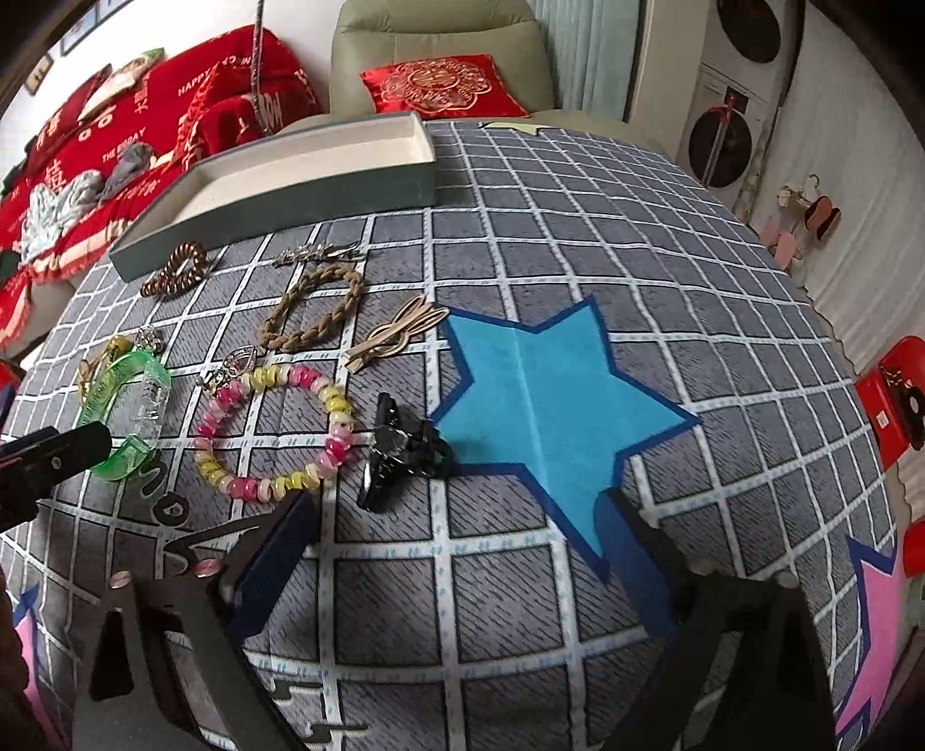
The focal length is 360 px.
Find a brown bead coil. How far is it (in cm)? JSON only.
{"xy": [168, 282], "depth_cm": 17.8}
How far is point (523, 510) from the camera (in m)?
0.12
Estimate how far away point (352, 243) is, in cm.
19.4
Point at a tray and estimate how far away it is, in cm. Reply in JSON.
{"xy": [290, 186], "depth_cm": 19.1}
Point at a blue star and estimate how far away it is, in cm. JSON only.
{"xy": [541, 408], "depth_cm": 13.9}
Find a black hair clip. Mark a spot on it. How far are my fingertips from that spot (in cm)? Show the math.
Where the fingertips would meet: at (455, 492), depth ≈ 12.9 cm
Black hair clip: at (406, 444), depth ≈ 11.3 cm
Forward = object depth − fingertip depth = 11.3 − 12.9 = -1.6 cm
Right of the fingertips ≈ -1.6 cm
Down from the fingertips ≈ -2.1 cm
Distance = √(forward² + right² + down²) = √((-1.6)² + (-1.6)² + (-2.1)²) = 3.1 cm
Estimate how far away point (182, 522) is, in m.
0.11
